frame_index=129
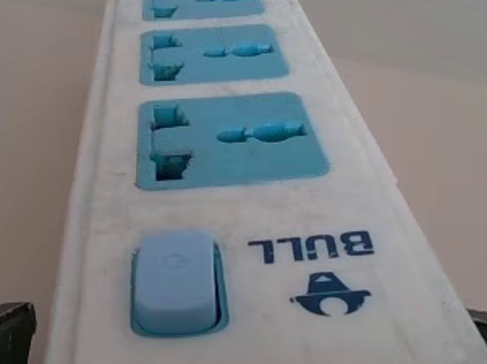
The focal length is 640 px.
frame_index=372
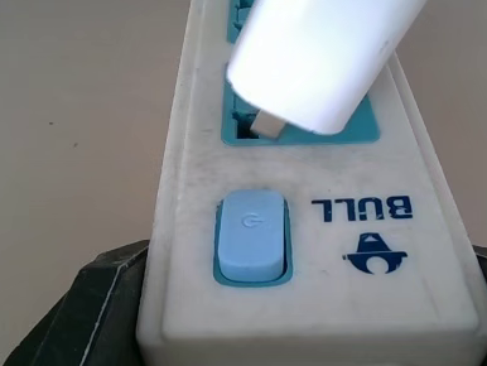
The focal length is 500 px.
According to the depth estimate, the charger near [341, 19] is 8.0 centimeters from the camera.
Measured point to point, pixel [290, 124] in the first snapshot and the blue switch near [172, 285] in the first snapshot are 4.8 centimeters apart.
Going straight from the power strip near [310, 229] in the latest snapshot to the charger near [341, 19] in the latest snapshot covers 3.5 centimeters.
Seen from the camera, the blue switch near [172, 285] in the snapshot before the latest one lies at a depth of 7.9 centimeters.
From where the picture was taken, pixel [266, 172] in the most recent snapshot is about 9.4 centimeters away.
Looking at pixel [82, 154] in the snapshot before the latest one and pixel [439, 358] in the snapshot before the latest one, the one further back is pixel [82, 154] in the snapshot before the latest one.
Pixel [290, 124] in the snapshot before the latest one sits 11.8 centimeters from the camera.
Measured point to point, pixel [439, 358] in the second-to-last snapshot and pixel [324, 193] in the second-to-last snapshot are 3.3 centimeters apart.
